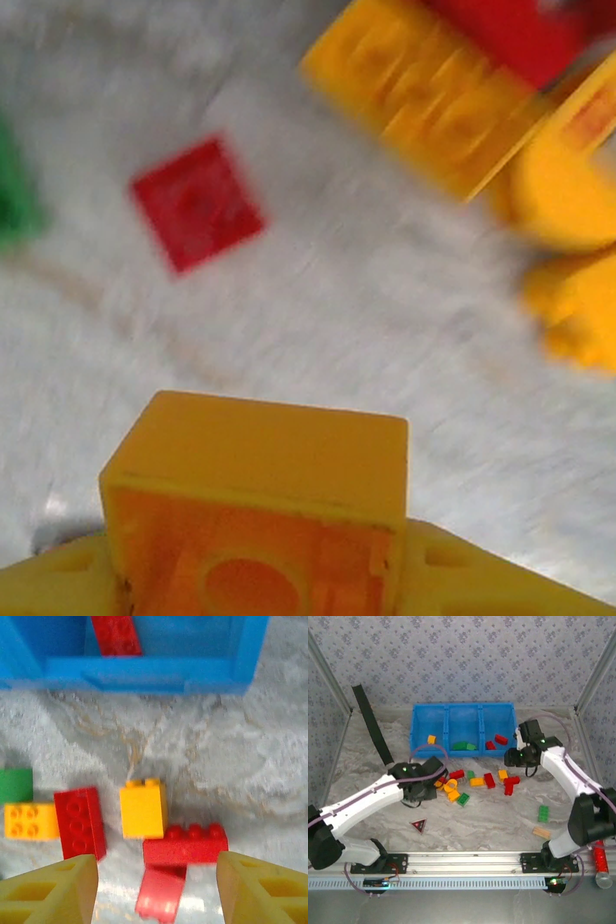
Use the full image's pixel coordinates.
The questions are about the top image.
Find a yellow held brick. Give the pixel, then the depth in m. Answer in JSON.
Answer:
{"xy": [259, 564], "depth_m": 0.081}

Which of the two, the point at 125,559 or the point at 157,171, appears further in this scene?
the point at 157,171

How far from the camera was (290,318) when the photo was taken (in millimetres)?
224

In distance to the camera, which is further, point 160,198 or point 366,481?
point 160,198

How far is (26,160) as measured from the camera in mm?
212

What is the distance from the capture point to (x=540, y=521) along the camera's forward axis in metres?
0.236

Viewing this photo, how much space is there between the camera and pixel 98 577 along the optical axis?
74 millimetres

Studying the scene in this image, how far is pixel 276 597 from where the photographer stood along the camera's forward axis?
8.1 centimetres

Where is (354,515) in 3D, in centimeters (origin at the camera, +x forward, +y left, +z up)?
(7.2, -0.5, -2.2)

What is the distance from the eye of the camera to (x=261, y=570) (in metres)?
0.082

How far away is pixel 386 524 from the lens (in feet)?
0.236

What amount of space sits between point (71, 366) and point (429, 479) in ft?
0.410

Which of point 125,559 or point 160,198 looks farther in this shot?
point 160,198

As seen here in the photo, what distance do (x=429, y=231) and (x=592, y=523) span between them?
113 mm

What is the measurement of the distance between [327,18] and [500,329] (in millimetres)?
114

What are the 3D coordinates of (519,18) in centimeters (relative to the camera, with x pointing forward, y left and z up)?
(18.9, -5.6, 7.8)

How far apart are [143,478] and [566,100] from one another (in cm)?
16.5

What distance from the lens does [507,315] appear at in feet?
0.750
